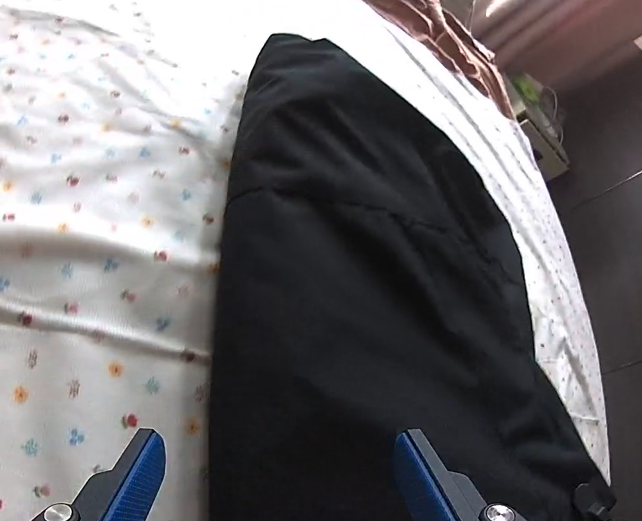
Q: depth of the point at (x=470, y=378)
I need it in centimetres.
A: 21.0 cm
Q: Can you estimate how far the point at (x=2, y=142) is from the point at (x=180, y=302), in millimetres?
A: 143 mm
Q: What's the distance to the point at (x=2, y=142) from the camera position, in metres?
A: 0.161 m
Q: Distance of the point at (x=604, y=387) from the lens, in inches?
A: 46.2 in
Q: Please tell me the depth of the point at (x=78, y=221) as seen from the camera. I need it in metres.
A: 0.171 m
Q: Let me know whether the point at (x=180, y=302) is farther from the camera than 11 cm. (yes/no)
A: yes
